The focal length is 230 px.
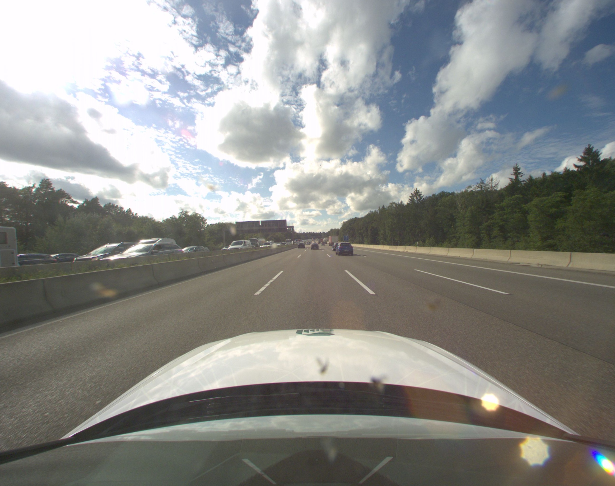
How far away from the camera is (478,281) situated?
27.8 feet

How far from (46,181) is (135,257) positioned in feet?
229

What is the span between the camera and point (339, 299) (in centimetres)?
614

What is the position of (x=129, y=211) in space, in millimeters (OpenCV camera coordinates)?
(-63080, -10383, 79824)

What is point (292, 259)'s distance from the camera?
838 inches

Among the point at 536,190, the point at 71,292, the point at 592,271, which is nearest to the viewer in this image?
the point at 71,292

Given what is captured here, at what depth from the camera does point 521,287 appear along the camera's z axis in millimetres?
7366

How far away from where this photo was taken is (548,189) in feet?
157

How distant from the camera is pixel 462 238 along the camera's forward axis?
5563cm

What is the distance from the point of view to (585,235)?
95.5 feet

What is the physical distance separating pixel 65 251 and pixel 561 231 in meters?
74.4

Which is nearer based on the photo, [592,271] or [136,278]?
[136,278]

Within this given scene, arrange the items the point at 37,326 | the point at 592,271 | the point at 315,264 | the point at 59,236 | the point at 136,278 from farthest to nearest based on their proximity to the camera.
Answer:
the point at 59,236
the point at 315,264
the point at 592,271
the point at 136,278
the point at 37,326

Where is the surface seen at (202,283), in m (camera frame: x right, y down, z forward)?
(-4.25, 1.62, 8.97)

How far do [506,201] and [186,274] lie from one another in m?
61.8

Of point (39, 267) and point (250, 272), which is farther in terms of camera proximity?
point (250, 272)

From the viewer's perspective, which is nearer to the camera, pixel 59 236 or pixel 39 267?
pixel 39 267

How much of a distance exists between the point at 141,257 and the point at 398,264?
13820 mm

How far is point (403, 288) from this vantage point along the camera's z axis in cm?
744

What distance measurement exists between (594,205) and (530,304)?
3899 cm

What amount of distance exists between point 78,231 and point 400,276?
1720 inches

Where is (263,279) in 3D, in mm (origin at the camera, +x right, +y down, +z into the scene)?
(-2058, 1597, 9869)

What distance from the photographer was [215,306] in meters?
5.74
